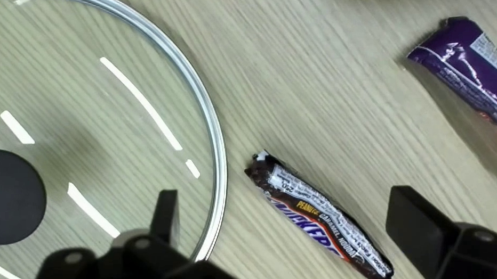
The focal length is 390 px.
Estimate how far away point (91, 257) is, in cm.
10.9
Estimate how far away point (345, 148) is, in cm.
29.1
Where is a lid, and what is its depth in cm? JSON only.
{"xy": [42, 117], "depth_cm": 28.6}
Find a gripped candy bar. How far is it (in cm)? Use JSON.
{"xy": [328, 226], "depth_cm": 27.3}
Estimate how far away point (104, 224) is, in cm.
30.0
